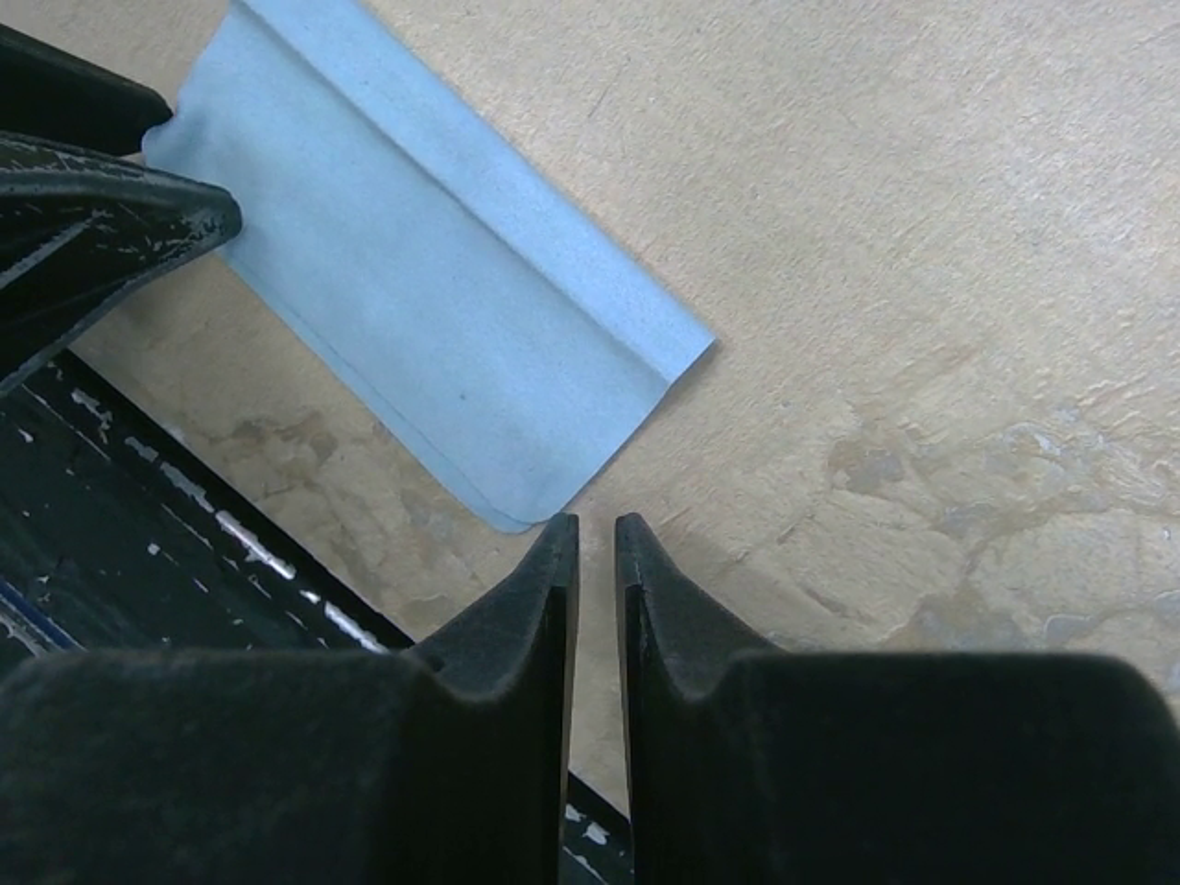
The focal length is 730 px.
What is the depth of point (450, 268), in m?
0.168
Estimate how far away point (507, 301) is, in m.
0.167
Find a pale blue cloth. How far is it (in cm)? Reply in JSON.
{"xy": [502, 336], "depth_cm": 16.8}
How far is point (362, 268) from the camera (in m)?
0.172
